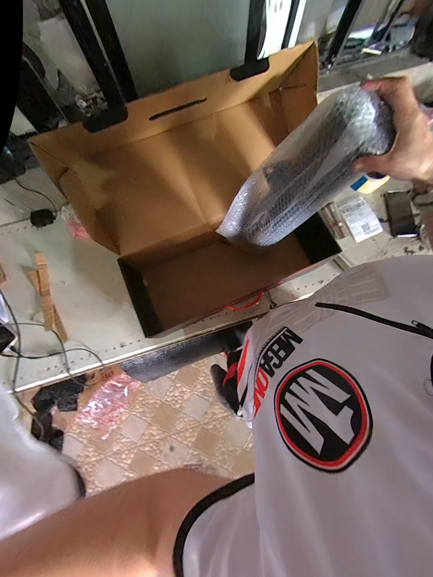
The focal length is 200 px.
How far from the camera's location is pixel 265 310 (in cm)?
63.4

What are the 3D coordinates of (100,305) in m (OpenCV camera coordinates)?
(-0.367, 0.055, 0.641)

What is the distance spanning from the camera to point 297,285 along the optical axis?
64.9 centimetres

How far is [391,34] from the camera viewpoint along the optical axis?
1.895ft

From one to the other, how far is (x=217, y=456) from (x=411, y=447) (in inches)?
59.75

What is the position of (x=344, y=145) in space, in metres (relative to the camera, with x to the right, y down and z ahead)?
(0.172, -0.192, 0.272)

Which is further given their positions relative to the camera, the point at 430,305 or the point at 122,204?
the point at 122,204

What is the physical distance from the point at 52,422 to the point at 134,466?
1.983 ft

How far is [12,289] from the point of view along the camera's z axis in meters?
0.636

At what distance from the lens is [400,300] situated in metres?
0.179

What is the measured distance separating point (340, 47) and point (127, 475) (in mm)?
2176

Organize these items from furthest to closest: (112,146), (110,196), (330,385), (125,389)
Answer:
(125,389) → (110,196) → (112,146) → (330,385)

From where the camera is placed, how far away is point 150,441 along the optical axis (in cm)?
130.6

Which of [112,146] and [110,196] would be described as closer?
[112,146]

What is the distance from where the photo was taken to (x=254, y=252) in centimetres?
65.5

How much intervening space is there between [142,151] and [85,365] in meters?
0.600

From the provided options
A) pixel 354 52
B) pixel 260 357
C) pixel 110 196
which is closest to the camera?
pixel 260 357

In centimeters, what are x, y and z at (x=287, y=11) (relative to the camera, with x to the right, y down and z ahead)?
(15.8, -61.6, 45.2)

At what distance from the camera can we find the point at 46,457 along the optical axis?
24.9 centimetres

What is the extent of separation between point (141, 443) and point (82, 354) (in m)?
1.065

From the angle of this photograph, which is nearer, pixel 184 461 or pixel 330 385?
pixel 330 385

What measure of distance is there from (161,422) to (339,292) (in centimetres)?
147.8

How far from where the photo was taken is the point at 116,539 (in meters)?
0.219
